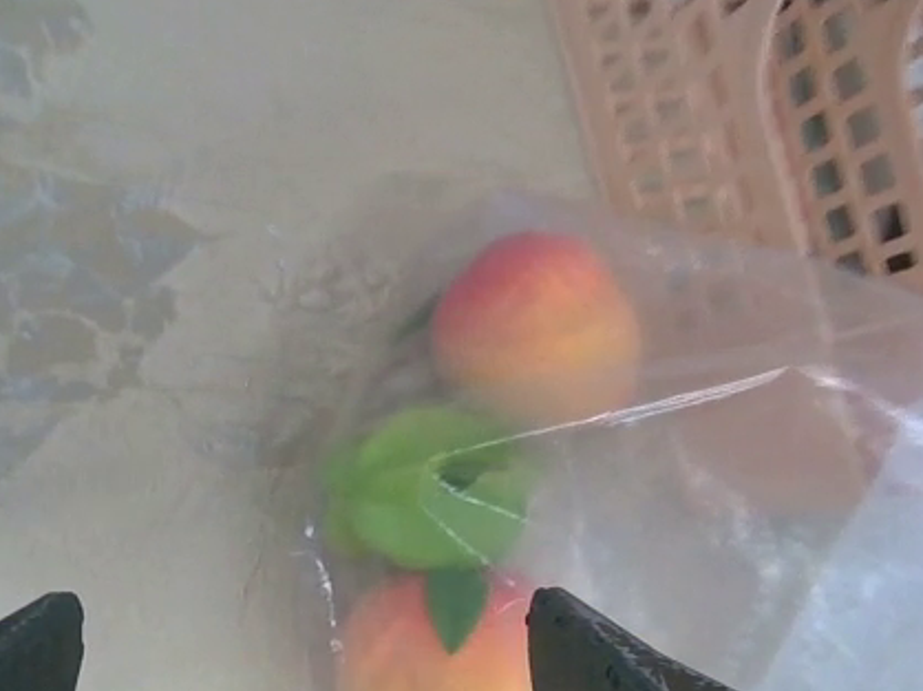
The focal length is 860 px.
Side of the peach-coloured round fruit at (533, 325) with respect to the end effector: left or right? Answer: Relative to the end effector, the peach-coloured round fruit at (533, 325) falls on the right.
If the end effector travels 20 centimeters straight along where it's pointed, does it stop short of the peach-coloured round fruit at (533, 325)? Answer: no
